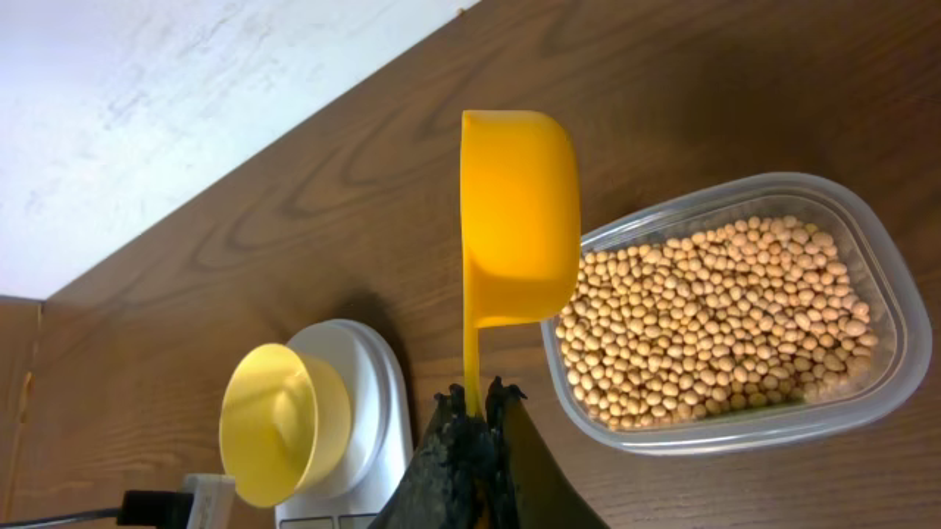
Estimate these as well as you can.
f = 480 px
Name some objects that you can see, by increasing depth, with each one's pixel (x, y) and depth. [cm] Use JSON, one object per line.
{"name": "clear plastic container", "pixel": [879, 276], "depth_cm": 19.4}
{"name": "white kitchen scale", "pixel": [380, 448], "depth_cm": 36.6}
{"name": "yellow cup", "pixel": [284, 425], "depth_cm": 40.9}

